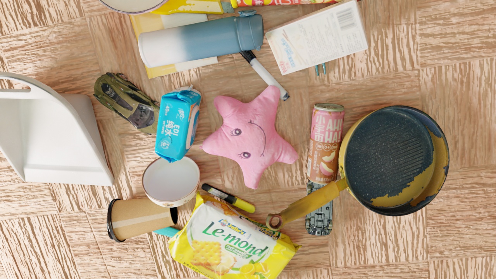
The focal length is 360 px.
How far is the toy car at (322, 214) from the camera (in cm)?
72.0
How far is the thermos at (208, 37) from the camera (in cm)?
63.0
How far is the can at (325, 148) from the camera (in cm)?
66.9
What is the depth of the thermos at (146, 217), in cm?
75.2
